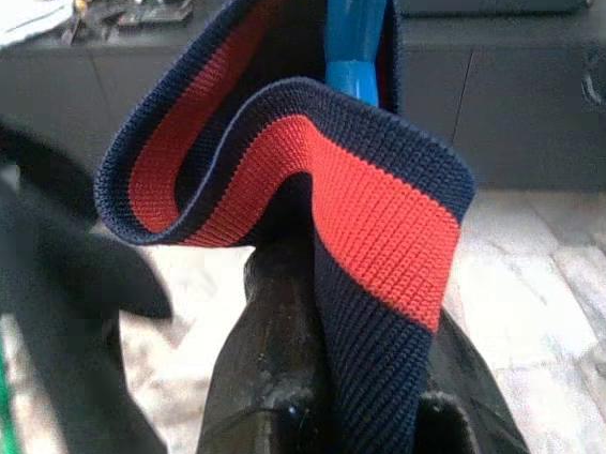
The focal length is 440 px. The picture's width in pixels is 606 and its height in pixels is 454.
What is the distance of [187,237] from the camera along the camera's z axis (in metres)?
0.08

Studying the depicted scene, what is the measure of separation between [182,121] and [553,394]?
3.382ft

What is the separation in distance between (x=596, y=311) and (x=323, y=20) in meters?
1.21

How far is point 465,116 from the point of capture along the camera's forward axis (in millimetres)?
895

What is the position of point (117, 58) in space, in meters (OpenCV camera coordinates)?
(-0.382, -0.347, 0.875)

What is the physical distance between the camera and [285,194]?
7.8 cm

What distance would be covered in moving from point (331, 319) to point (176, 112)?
0.05m

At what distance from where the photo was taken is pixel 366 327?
55 millimetres

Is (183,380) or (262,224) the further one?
(183,380)

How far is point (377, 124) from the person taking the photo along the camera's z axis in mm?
54

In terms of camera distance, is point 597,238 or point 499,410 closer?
point 499,410

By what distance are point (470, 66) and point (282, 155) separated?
0.88 m

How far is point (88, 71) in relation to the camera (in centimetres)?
90.0

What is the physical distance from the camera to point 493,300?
1.07 metres

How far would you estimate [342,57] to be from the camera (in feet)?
0.23

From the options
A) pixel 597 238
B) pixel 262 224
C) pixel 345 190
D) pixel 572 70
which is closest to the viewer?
pixel 345 190

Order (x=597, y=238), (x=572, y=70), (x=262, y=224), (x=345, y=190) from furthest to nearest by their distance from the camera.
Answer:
(x=597, y=238) → (x=572, y=70) → (x=262, y=224) → (x=345, y=190)

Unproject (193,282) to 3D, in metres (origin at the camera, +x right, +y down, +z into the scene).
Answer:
(-0.276, 0.139, 1.095)

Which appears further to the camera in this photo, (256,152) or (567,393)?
(567,393)

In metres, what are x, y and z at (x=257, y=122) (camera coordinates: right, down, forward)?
(-0.007, -0.017, 0.069)

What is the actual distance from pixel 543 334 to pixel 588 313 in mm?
142

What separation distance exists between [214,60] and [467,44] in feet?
2.82

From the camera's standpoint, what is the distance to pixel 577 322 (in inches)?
39.98
